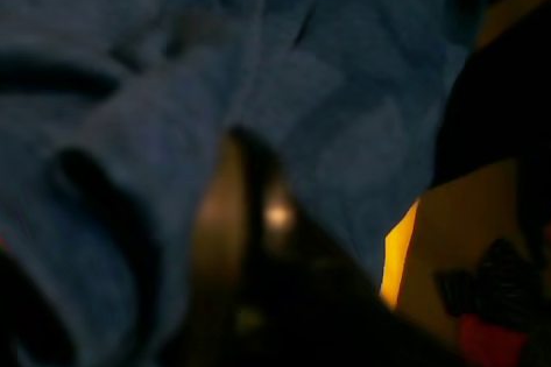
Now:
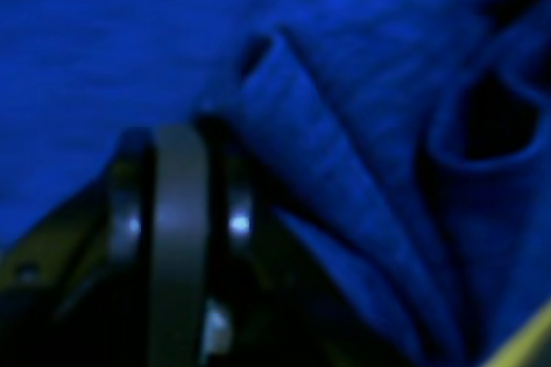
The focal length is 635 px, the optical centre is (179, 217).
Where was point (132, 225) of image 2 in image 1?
moved
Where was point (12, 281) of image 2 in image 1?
on the gripper
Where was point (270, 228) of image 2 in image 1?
on the gripper
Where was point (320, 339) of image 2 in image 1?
on the gripper
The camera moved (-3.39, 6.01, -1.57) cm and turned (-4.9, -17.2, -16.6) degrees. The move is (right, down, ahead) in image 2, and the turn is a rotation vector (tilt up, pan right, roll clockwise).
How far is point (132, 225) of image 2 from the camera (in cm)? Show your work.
Same point in image 1: it moved, so can't triangulate
Depth by eye: about 9.2 cm
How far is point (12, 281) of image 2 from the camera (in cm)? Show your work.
Same point in image 1: it moves with the camera, so can't triangulate
Depth by eye: about 8.4 cm
